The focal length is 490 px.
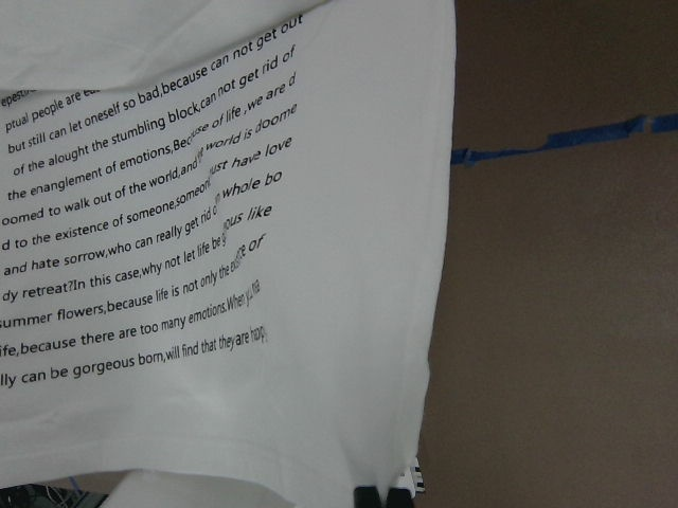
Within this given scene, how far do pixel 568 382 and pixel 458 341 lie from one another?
0.075 m

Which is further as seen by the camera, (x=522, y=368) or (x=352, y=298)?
(x=522, y=368)

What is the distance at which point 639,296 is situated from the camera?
0.305m

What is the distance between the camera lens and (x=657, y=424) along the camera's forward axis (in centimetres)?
30.8

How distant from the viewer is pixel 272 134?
24.3 cm

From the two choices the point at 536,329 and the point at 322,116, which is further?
the point at 536,329

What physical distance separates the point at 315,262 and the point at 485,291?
6.48 inches

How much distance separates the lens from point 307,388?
21.3 centimetres

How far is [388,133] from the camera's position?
0.736 ft

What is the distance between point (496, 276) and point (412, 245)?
151mm

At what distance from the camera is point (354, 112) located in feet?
0.755

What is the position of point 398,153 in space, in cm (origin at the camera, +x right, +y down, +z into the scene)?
(2.6, -4.4, 22.0)

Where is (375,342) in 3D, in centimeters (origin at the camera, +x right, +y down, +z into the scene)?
(1.4, 3.6, 19.7)

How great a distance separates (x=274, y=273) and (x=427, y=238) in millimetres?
74

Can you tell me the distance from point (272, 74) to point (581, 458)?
31.2 cm

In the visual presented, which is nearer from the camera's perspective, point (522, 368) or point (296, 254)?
point (296, 254)

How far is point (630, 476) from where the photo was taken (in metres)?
0.318

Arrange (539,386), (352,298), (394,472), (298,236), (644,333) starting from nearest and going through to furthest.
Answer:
(394,472)
(352,298)
(298,236)
(644,333)
(539,386)

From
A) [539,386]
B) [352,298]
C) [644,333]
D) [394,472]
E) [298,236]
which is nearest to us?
[394,472]

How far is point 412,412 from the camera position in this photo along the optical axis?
0.183 m

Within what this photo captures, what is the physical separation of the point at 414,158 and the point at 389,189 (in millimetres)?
18

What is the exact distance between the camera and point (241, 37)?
0.823 feet

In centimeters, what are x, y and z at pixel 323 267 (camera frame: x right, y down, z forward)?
(-0.7, 0.7, 21.8)
